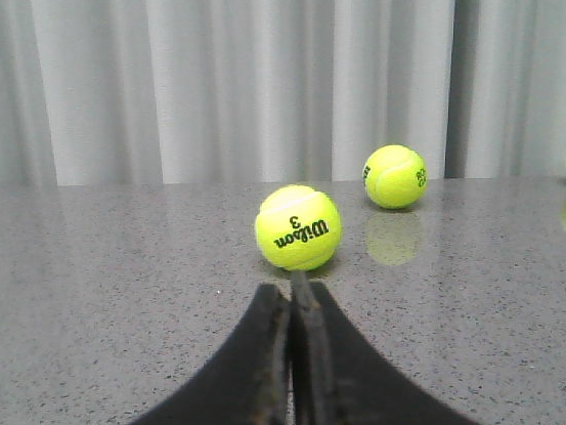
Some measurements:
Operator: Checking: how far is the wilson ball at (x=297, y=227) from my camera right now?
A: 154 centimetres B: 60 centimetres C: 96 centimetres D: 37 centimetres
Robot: D
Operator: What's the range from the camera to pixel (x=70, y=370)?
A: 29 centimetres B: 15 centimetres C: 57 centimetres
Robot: A
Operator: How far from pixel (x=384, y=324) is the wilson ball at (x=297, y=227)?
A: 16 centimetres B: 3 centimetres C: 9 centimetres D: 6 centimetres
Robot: C
